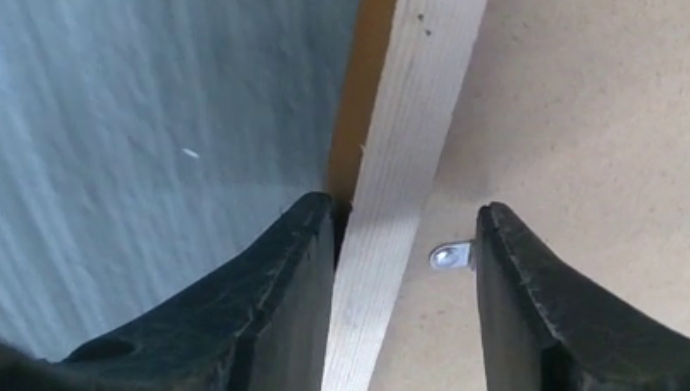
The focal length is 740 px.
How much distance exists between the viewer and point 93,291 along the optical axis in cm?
16.9

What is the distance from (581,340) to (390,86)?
68 millimetres

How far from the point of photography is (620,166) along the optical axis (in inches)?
6.53

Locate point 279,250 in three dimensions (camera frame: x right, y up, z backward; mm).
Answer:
(-9, -8, -113)

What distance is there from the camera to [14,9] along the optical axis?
4.78 inches

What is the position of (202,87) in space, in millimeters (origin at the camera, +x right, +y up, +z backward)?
(-26, 20, -138)

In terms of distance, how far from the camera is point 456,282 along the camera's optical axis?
18.6cm

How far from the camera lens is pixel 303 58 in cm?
13.7

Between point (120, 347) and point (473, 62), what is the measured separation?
8.8 cm

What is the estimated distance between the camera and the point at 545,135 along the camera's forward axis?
155 mm

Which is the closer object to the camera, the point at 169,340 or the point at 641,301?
the point at 169,340

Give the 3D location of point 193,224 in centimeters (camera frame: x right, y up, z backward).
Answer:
(-3.1, -0.6, -16.1)

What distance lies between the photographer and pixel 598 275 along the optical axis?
0.635ft

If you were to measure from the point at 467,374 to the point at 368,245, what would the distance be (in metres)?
0.077

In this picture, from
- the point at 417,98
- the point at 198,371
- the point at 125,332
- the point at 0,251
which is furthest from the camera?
the point at 0,251

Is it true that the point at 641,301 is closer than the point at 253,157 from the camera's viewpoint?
No

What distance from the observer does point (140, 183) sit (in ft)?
0.495

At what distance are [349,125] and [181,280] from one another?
5.6 centimetres

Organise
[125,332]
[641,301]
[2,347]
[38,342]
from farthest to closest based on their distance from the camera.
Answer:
1. [641,301]
2. [38,342]
3. [125,332]
4. [2,347]

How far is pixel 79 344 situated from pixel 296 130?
0.249 ft

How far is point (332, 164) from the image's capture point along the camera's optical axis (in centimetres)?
15.4

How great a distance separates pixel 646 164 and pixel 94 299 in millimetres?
128

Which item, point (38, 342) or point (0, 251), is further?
point (38, 342)
